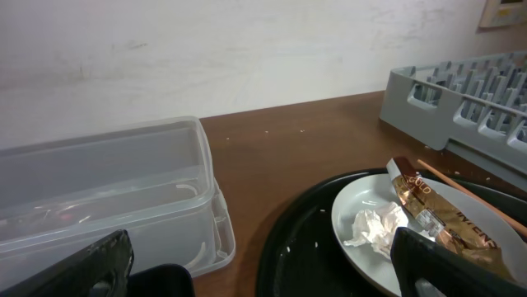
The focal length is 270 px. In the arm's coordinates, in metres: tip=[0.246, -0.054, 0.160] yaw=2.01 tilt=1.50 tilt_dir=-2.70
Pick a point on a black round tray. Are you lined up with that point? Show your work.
Black round tray: at (305, 269)
Spot straight below the gripper: below the picture
Error right in the picture: about 0.036 m
Error up in the picture: about 0.108 m
Picture right, in the arm's axes = (cos(yaw), sin(yaw)) = (cos(2.01), sin(2.01)) = (-0.425, 0.905)
Picture up, in the arm's axes = (-sin(yaw), cos(yaw)) = (-0.905, -0.425)
Move = error right * picture right + error up * picture up = 0.036 * (-0.425, 0.905) + 0.108 * (-0.905, -0.425) = (-0.113, -0.013) m
Goal = tip + move = (0.246, -0.054) + (-0.113, -0.013) = (0.133, -0.067) m
Length of the move = sqrt((-0.113)^2 + (-0.013)^2) = 0.114 m
Lined up (within 0.02 m)? 0.114 >= 0.02, so no
